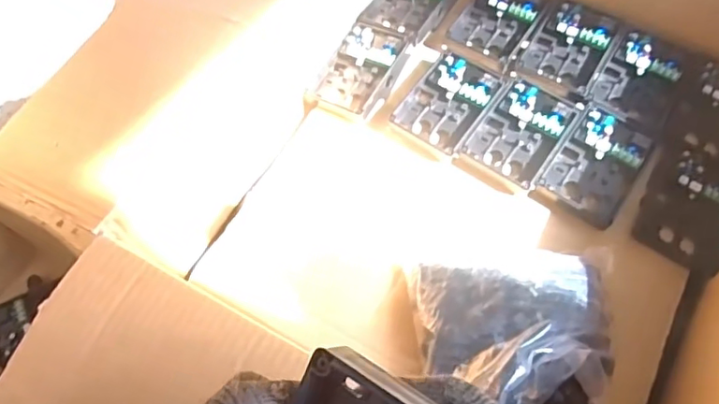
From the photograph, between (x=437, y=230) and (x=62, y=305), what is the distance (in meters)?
0.36

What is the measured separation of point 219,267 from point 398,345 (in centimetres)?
20.8

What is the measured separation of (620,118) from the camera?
61.6 centimetres

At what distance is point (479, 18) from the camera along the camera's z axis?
0.70 metres

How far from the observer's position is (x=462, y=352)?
498mm

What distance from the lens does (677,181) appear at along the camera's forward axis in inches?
23.69

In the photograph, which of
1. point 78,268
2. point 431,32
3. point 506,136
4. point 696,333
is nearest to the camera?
point 78,268

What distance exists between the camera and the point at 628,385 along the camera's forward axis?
0.52 meters

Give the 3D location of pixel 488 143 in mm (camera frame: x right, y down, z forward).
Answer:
(144, -65, 631)

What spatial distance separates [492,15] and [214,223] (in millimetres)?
416

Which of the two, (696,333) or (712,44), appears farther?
(712,44)

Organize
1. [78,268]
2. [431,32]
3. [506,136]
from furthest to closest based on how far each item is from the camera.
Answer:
[431,32]
[506,136]
[78,268]

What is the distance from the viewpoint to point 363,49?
0.68m

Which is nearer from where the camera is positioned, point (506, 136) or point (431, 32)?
point (506, 136)

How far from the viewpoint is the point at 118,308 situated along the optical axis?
0.41 meters

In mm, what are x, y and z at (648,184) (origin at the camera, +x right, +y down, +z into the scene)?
(310, -19, 608)

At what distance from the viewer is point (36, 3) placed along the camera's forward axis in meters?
0.98

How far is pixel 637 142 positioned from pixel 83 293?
0.55 metres

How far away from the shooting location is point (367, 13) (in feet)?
2.33

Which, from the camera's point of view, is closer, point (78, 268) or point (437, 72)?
point (78, 268)

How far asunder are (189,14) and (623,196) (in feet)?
1.67

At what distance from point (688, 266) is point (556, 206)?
14.4 cm

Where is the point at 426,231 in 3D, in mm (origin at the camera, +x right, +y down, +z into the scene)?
(72, 32, 611)
